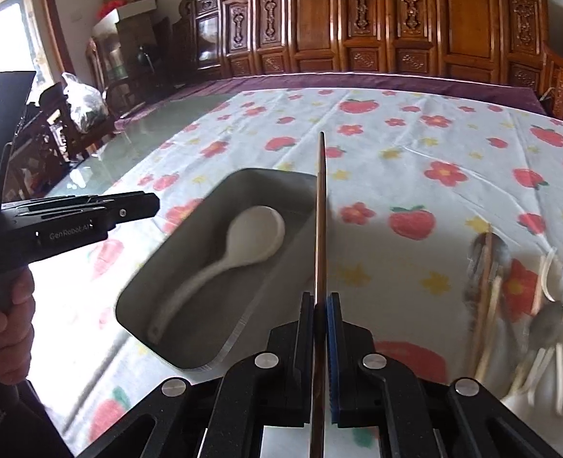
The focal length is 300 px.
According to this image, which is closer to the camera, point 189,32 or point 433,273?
point 433,273

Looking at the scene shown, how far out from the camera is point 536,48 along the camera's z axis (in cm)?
65.8

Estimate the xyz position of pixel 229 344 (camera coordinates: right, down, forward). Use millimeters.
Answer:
(-33, 70, 169)

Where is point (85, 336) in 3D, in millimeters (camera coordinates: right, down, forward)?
(-221, 116, 261)

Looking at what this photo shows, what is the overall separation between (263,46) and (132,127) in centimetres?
87.9

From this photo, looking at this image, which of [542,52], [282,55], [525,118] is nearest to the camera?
[525,118]

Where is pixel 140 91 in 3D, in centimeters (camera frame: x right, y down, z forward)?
(-90.9, -84.3, 156.9)

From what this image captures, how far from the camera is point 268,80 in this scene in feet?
4.146

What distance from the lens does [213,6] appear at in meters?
1.353

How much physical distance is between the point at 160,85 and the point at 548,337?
2046mm

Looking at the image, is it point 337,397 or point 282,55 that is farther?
point 282,55

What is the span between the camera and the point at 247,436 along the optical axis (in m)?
0.052

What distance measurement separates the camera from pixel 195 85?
5.280ft

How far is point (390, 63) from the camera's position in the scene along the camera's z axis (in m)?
1.059

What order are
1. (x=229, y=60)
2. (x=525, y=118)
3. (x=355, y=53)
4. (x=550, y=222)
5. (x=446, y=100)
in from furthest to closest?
1. (x=229, y=60)
2. (x=355, y=53)
3. (x=446, y=100)
4. (x=525, y=118)
5. (x=550, y=222)

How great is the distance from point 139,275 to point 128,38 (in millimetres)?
1942

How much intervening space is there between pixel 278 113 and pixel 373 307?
47.8 centimetres

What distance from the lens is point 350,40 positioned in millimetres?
1095

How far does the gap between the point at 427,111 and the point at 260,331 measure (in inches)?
19.21

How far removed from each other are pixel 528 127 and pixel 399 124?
10.18 inches

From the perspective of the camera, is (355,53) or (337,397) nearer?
(337,397)

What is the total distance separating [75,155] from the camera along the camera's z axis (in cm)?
126.5

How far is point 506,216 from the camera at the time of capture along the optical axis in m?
0.252
